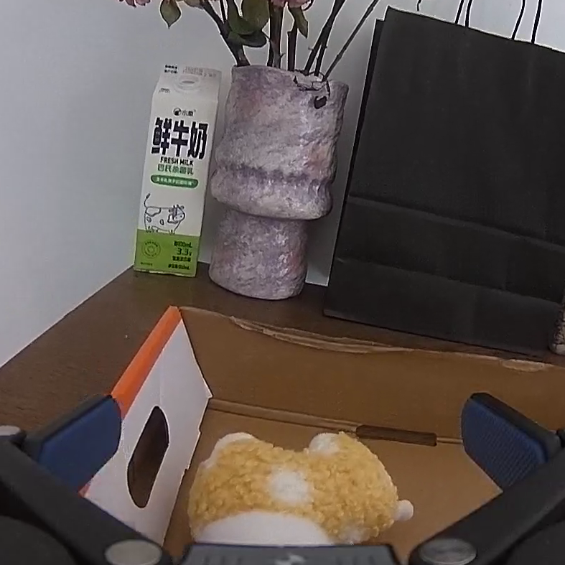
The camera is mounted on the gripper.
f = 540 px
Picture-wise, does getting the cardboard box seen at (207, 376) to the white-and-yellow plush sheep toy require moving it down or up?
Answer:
Down.
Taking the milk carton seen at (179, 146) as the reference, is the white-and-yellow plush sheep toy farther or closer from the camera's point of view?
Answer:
Closer.
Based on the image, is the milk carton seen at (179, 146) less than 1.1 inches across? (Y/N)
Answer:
N.
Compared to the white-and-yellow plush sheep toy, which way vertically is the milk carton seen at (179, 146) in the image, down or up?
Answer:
Up.
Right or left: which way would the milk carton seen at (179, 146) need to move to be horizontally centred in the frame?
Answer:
Right.
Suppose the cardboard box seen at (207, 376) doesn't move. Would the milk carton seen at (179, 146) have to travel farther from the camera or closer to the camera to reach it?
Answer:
Closer.
